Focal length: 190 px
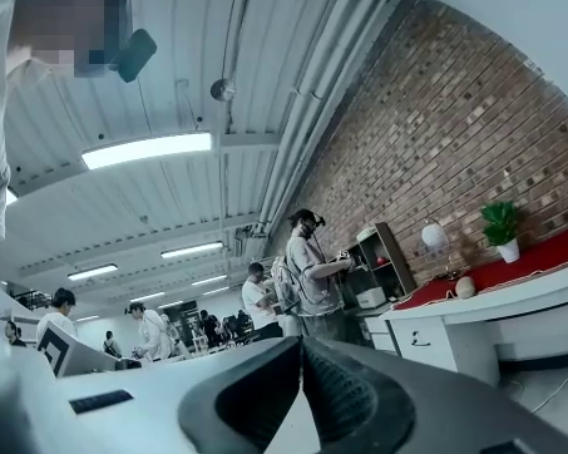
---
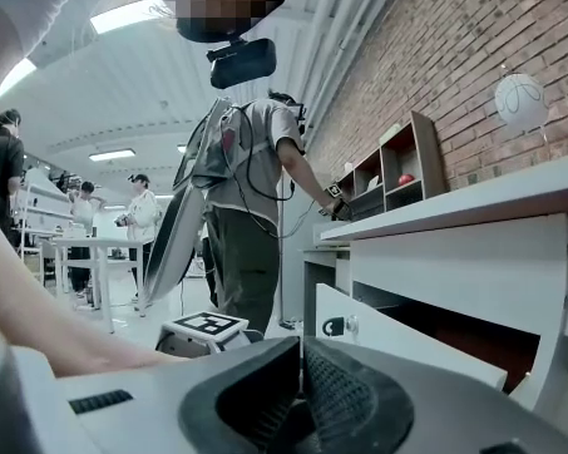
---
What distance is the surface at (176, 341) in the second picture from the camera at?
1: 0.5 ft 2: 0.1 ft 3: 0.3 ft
1
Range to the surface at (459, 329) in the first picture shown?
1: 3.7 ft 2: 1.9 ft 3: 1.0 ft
2
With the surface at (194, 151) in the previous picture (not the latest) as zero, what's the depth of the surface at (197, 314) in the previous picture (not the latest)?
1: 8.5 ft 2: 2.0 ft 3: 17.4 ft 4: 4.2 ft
1
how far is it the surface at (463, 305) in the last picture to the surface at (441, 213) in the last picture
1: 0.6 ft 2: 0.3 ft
2
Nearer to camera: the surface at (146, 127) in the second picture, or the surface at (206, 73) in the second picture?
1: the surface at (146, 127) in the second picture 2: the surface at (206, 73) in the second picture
2
